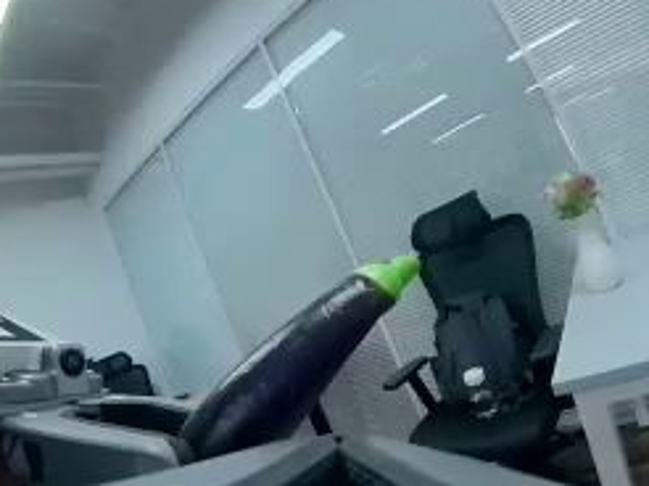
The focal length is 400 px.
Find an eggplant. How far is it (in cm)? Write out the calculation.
Pixel: (294, 347)
Edge pixels: (264, 345), (318, 402)
Span in pixels = sqrt((318 - 264)^2 + (402 - 345)^2) = 79 px
Real span: about 3.6 cm
Distance = focal length * real span / span in pixels = 400 * 3.6 / 79 = 18.2 cm
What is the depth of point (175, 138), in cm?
258.3
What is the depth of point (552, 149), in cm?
144.1
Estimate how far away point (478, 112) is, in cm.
156.5
